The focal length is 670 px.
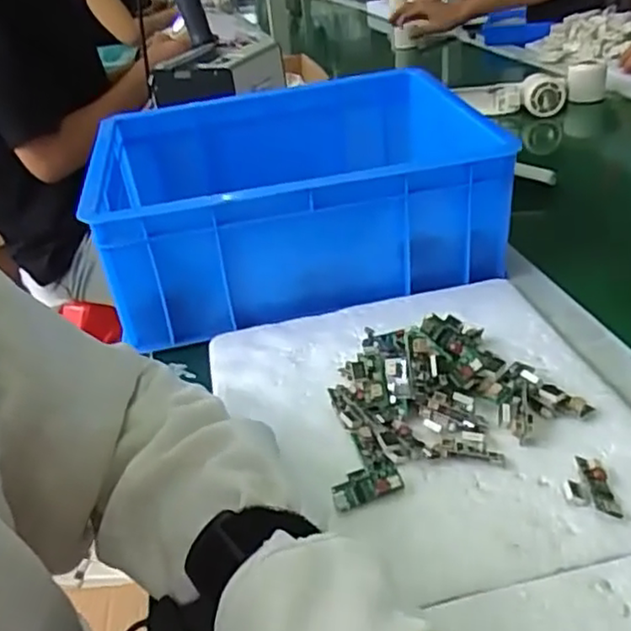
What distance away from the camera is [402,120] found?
655 millimetres

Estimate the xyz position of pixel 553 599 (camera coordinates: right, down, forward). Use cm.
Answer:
(10.8, 12.9, 31.1)

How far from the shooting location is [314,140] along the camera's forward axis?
0.693 metres

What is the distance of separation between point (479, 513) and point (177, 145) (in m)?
0.491

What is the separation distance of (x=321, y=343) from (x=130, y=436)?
202mm

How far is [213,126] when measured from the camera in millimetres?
685

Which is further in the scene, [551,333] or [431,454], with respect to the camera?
[551,333]

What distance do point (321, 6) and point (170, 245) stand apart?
7.685 feet

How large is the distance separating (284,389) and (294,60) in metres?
0.800

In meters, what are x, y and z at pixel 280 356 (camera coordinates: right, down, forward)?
(-0.026, 0.030, 0.499)

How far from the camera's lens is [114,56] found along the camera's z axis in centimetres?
206.2

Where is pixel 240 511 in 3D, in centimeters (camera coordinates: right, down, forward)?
(-3.1, 8.2, 28.3)

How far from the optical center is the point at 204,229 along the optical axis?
0.490 meters

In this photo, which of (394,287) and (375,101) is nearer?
(394,287)

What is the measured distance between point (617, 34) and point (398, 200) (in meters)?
0.907

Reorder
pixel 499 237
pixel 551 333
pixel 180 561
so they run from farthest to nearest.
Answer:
pixel 499 237, pixel 551 333, pixel 180 561

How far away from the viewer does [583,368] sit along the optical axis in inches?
17.73

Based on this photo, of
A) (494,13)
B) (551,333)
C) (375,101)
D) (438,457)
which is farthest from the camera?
(494,13)

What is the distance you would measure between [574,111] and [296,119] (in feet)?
1.752

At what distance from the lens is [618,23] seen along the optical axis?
3.910 feet

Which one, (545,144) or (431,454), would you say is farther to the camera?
(545,144)

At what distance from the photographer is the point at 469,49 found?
1.525 m

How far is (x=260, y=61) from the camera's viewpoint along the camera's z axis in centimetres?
85.7
